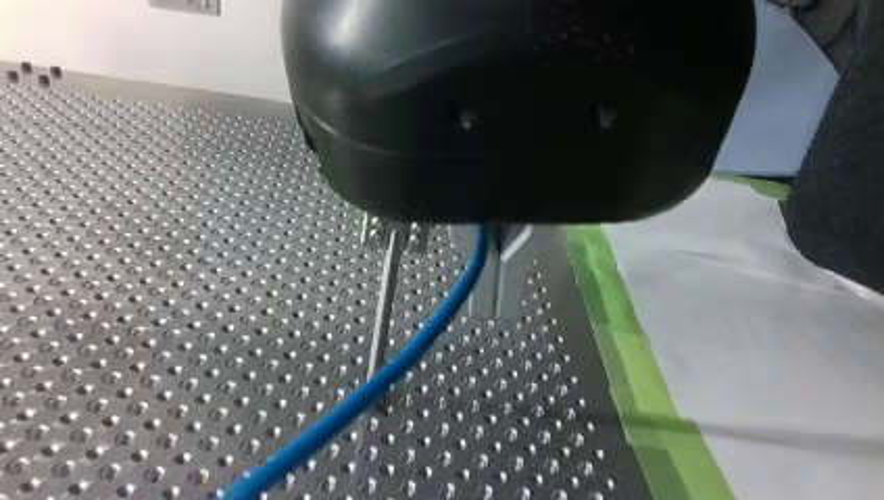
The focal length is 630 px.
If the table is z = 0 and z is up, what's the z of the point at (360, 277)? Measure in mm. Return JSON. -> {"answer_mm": 0}
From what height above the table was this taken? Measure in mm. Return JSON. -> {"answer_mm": 266}
